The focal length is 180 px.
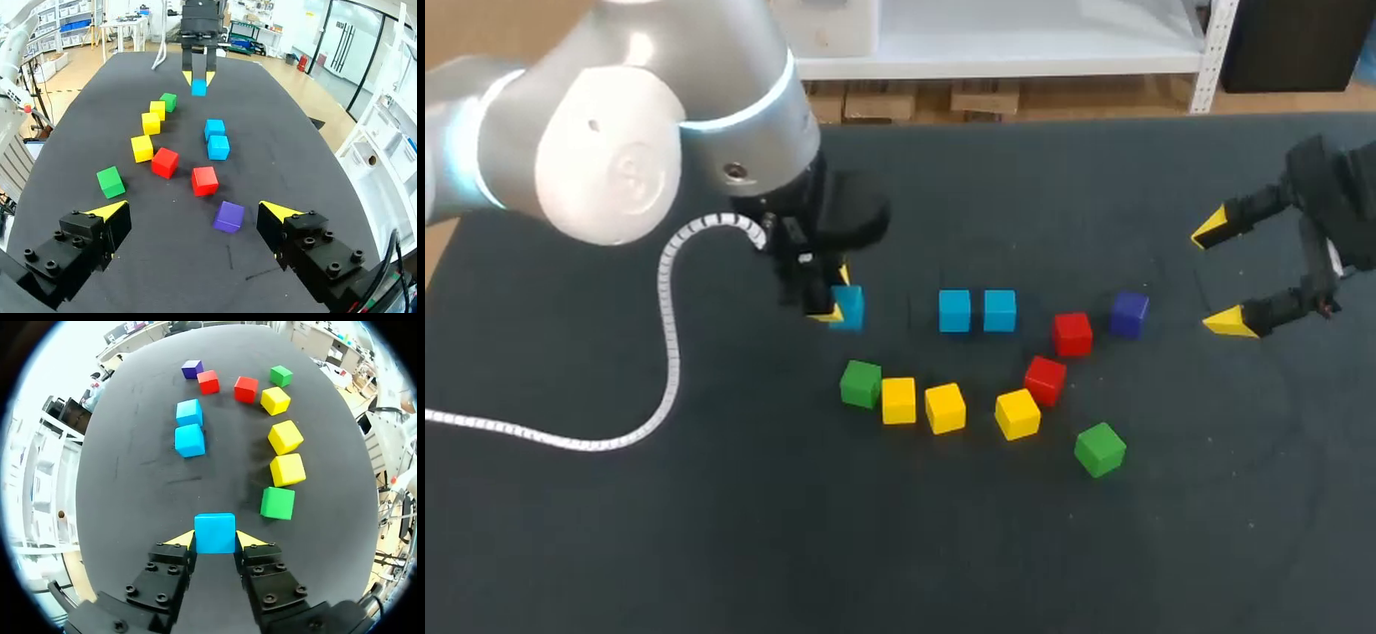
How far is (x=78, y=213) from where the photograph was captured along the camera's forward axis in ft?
0.22

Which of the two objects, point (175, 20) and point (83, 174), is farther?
point (175, 20)

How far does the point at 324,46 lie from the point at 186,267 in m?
4.86

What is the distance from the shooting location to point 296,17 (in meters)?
3.25

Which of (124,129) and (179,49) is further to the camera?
(179,49)

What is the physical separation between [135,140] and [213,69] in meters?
0.22

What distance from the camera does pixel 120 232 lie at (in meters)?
0.09

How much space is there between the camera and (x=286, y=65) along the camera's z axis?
3.80 meters

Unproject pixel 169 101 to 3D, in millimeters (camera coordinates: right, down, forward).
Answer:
(-82, -115, 354)

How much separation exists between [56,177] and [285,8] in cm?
541.9

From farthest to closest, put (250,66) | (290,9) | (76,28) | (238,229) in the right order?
(290,9)
(76,28)
(250,66)
(238,229)

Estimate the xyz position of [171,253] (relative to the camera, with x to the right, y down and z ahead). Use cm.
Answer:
(-4.4, 12.0, 19.2)

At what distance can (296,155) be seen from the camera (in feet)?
1.15

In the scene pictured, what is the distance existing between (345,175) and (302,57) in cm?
460.8

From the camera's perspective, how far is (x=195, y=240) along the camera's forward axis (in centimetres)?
20.9

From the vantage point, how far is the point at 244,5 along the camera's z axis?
3172 mm

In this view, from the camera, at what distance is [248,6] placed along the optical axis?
320.3cm

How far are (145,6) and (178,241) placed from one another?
4.25m

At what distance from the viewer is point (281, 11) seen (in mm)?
3205

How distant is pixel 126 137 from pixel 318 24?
5001 mm

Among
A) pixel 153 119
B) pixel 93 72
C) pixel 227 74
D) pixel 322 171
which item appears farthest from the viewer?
pixel 93 72

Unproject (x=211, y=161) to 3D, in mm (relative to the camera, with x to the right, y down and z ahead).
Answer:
(5, 9, 302)
